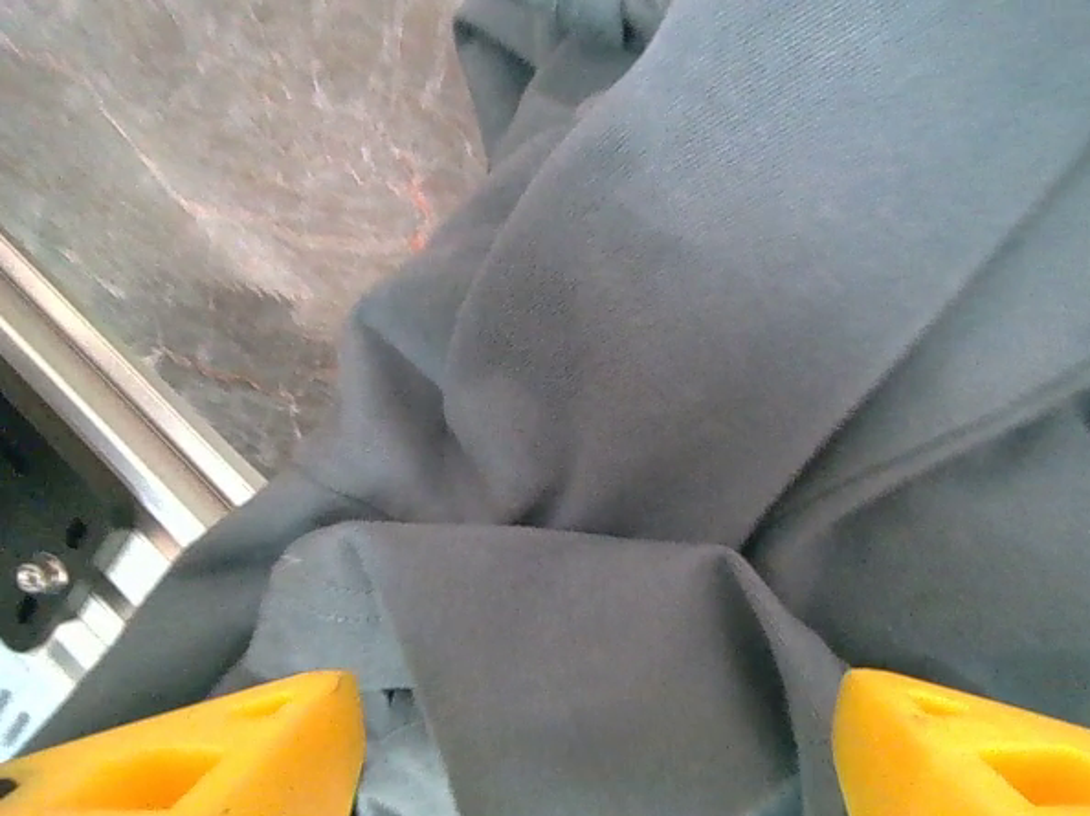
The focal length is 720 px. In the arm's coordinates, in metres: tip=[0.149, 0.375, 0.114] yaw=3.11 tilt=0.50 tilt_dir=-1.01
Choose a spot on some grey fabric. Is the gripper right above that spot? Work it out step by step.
Grey fabric: at (773, 380)
Where the gripper would land: (622, 669)
Gap right in the image: about 0.021 m
Gap up in the image: about 0.043 m
Image right, in the arm's axes = (cos(yaw), sin(yaw)) = (cos(3.11), sin(3.11)) = (-1.000, 0.032)
Image up, in the arm's axes = (-sin(yaw), cos(yaw)) = (-0.032, -1.000)
Move = gap right * image right + gap up * image up = 0.021 * (-1.000, 0.032) + 0.043 * (-0.032, -1.000) = (-0.022, -0.042) m
Target = tip + move = (0.149, 0.375) + (-0.022, -0.042) = (0.127, 0.333) m
Length of the move = sqrt((-0.022)^2 + (-0.042)^2) = 0.047 m
Lined up (within 0.02 m)? 0.047 >= 0.02, so no
